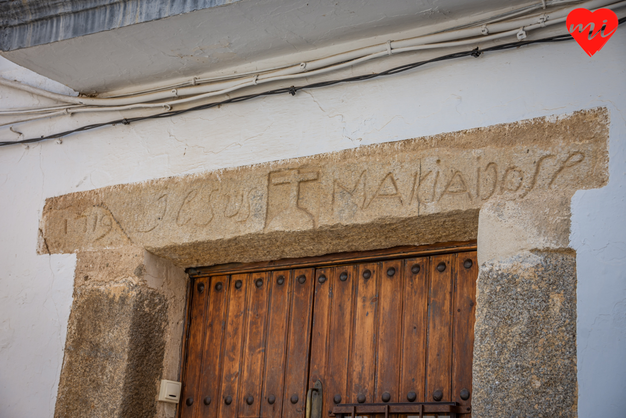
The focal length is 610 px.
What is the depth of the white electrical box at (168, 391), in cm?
277.0
